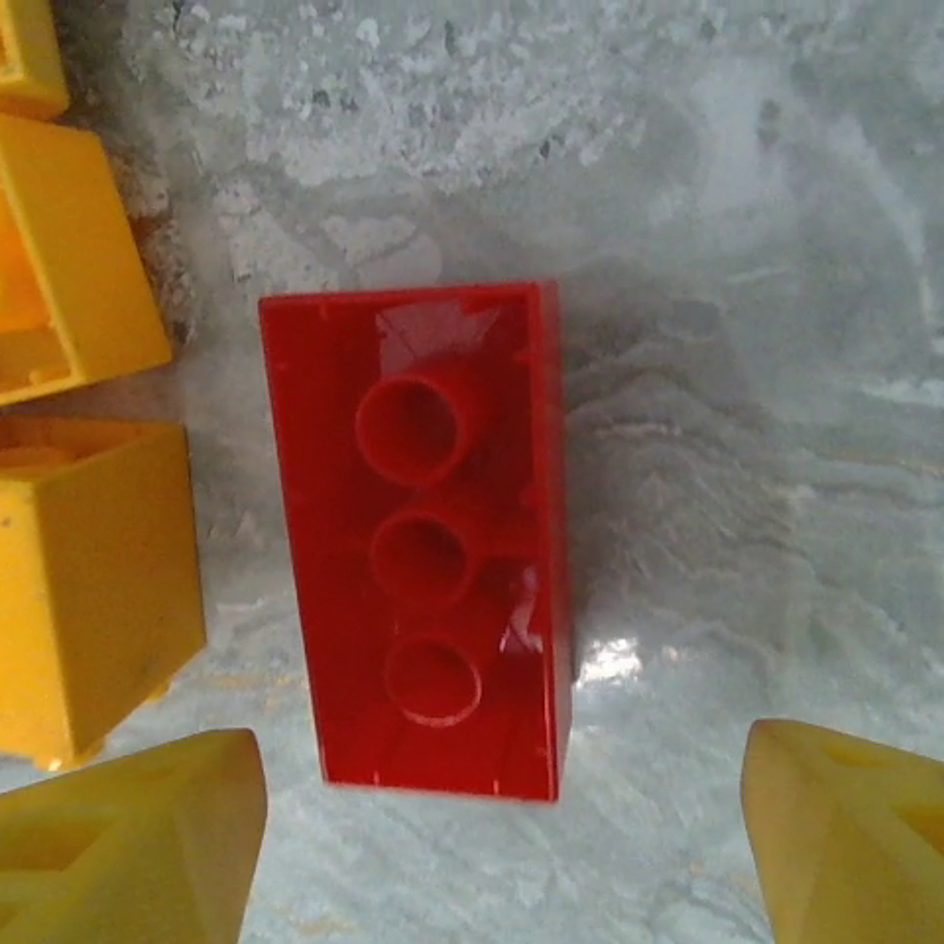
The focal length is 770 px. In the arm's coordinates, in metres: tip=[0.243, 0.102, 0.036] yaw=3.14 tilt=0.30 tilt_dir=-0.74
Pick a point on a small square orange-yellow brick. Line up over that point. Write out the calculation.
Small square orange-yellow brick: pixel (32, 589)
Spot straight below the gripper: (510, 748)
Gap right in the image ≈ -0.055 m
Gap up in the image ≈ 0.023 m
Image right, in the arm's axes = (cos(yaw), sin(yaw)) = (cos(3.14), sin(3.14)) = (-1.000, 0.002)
Image up, in the arm's axes = (-sin(yaw), cos(yaw)) = (-0.002, -1.000)
Move = gap right × image right + gap up × image up = -0.055 × (-1.000, 0.002) + 0.023 × (-0.002, -1.000) = (0.055, -0.023) m
New position = tip + move = (0.243, 0.102) + (0.055, -0.023) = (0.298, 0.079) m
Length of the move = √(0.055² + (-0.023)²) = 0.060 m
Lined up before the move (within 0.02 m)? 0.060 ≥ 0.02, so no
